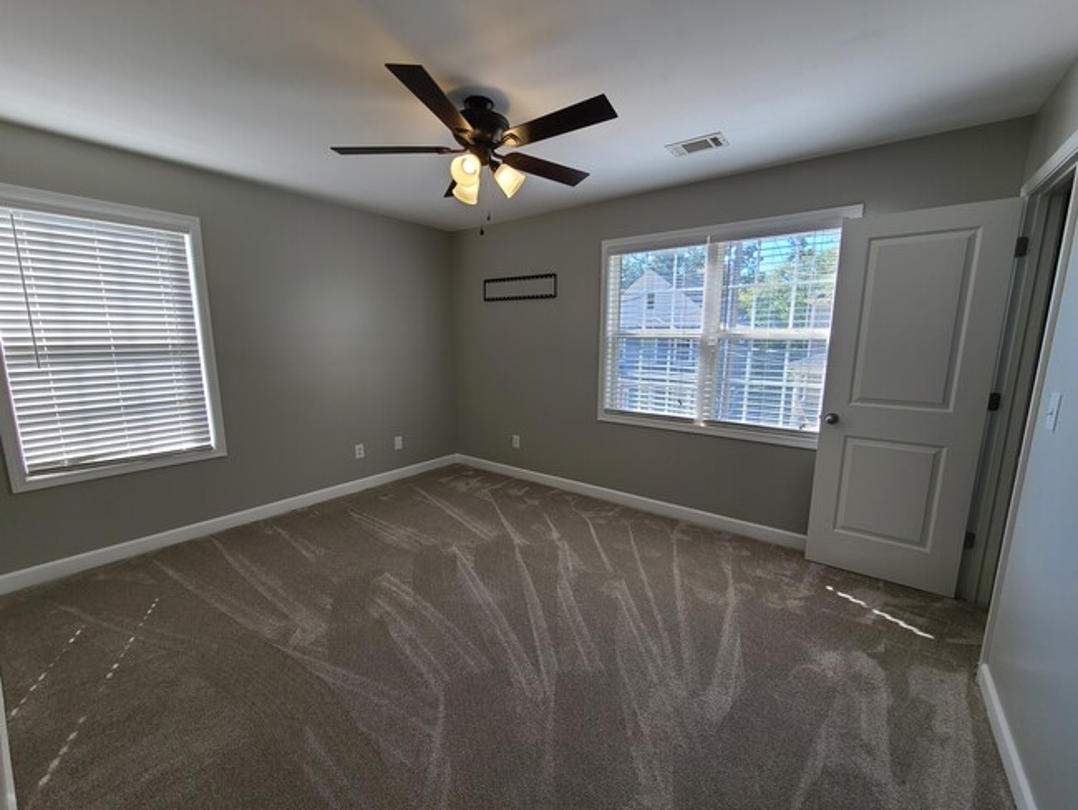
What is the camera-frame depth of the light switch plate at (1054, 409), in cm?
150.8
